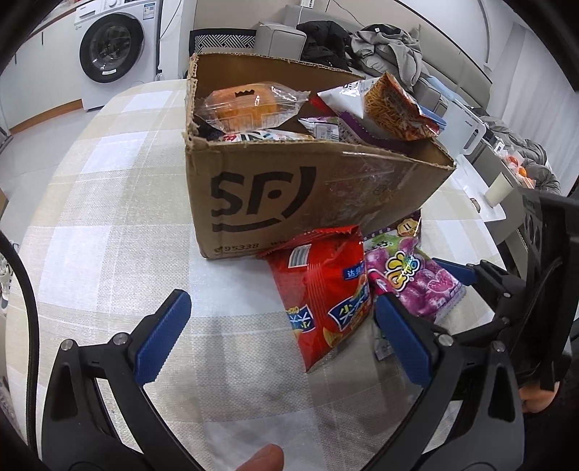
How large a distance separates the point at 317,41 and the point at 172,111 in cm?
148.4

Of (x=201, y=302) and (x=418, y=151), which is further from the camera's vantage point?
(x=418, y=151)

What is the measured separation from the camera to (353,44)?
4.772ft

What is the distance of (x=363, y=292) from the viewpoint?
0.141 meters

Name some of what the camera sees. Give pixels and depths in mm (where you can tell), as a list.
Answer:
- red crisp bag (322,294): 139 mm
- washing machine (109,54)
- purple QQ candy bag (413,275)
- noodle snack bag (394,109)
- orange bun pack (246,105)
- brown cardboard box (290,196): 129 mm

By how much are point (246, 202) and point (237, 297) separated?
88mm

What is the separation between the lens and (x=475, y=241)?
0.306 metres

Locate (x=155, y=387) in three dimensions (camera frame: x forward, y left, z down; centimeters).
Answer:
(11.3, 9.7, 11.9)

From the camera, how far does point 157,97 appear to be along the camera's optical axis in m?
0.350

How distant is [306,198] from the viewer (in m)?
0.135

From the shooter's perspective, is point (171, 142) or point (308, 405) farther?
point (171, 142)

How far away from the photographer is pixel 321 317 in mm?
139

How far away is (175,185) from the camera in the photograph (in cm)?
22.6

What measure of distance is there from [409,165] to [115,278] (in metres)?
0.251

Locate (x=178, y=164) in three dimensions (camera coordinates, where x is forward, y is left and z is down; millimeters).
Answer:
(247, 131, -79)

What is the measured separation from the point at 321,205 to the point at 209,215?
0.073 meters

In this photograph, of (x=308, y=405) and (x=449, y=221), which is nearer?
(x=308, y=405)

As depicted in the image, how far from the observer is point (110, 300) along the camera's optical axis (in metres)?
0.140
